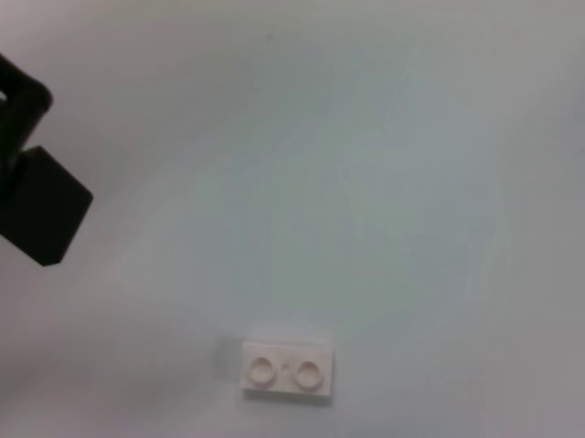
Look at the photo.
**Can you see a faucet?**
nope

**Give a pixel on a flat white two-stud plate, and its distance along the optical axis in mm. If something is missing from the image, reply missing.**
x=288, y=370, 189 millimetres

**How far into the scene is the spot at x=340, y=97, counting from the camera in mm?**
204 millimetres

